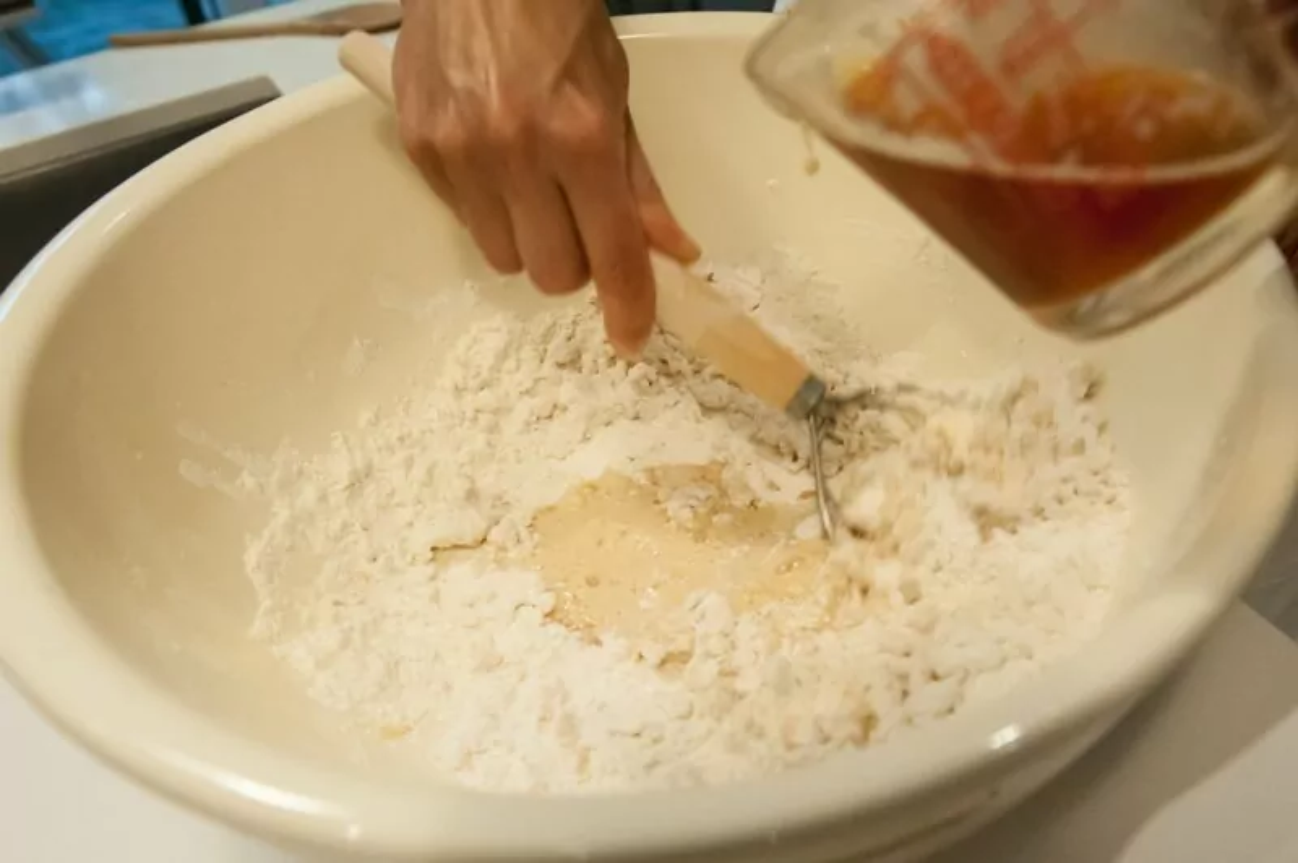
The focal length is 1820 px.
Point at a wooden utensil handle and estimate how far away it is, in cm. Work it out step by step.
Position in the image: (211, 34)
Edge pixels: (109, 41), (317, 28)
Apparent span = √((317 - 109)² + (41 - 28)²) = 208 px
Physical span ≈ 17.0 cm
Depth = focal length · physical span / apparent span = 1820 · 17.0 / 208 = 148.8 cm
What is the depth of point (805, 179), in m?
1.232
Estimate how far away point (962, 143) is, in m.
0.801
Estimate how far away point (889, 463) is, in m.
1.122
